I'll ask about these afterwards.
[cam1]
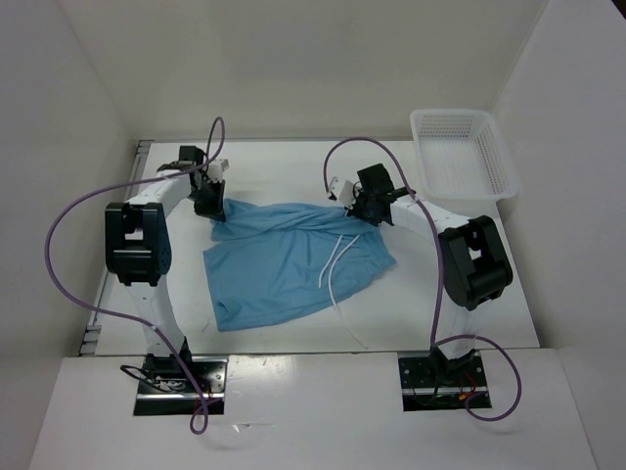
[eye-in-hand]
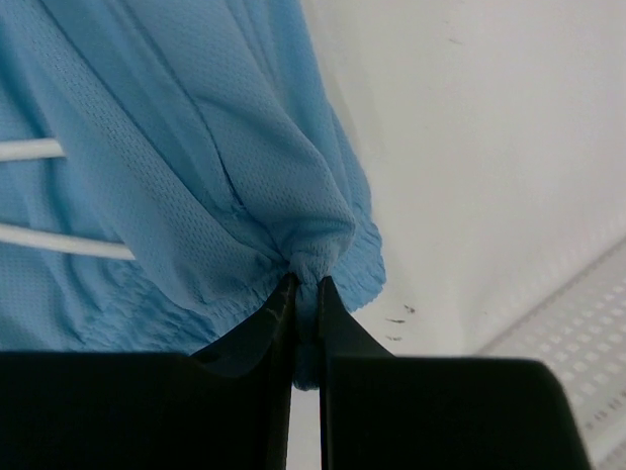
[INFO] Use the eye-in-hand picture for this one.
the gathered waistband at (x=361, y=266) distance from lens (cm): 18.5
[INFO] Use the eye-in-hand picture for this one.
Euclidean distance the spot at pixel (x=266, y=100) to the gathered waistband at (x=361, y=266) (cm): 8.4
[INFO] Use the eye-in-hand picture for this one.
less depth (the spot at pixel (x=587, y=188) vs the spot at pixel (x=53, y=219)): spot at pixel (x=53, y=219)
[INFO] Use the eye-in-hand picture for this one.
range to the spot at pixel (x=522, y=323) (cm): 30.4
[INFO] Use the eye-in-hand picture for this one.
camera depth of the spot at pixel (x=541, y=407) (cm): 3.1
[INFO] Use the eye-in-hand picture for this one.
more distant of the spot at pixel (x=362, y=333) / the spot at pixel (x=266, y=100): spot at pixel (x=266, y=100)
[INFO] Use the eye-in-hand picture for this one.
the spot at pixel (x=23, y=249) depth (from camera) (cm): 16.1
